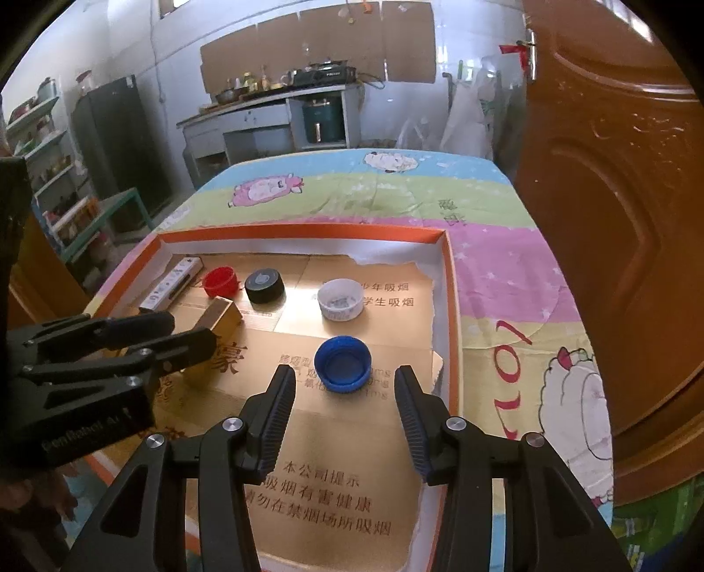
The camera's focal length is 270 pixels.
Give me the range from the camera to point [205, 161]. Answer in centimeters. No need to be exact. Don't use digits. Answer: one hundred sixty-two centimetres
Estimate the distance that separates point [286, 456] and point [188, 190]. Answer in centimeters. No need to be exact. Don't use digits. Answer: two hundred ninety-five centimetres
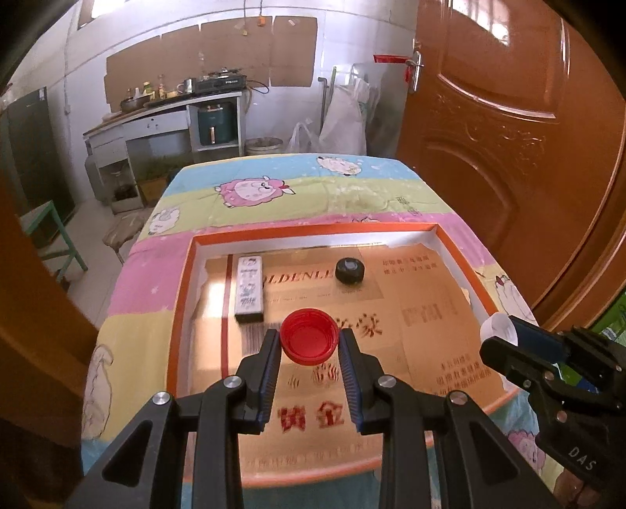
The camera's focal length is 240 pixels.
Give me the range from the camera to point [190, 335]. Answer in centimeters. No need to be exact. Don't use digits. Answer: nineteen centimetres
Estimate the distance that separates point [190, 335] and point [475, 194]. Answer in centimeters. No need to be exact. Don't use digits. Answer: seventy-six centimetres
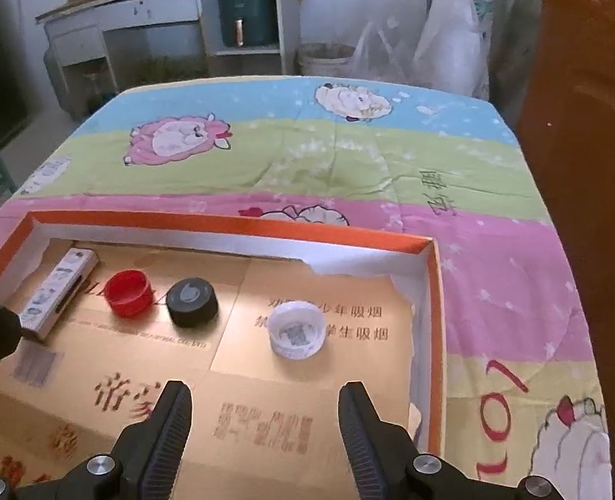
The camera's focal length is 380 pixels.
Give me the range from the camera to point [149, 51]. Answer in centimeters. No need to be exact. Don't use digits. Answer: one hundred seventy centimetres
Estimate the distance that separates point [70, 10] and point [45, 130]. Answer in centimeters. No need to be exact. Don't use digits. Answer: ninety-eight centimetres
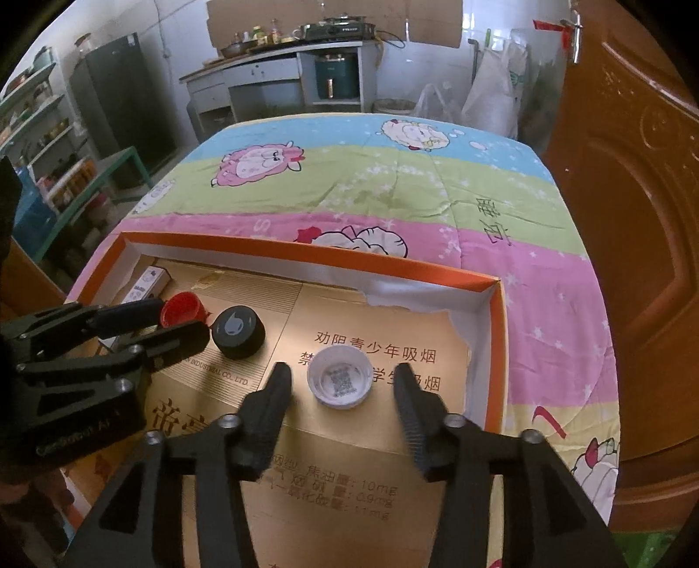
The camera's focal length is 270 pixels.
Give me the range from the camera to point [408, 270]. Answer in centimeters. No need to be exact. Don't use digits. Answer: fourteen centimetres
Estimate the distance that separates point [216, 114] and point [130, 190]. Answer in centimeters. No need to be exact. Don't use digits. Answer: one hundred five centimetres
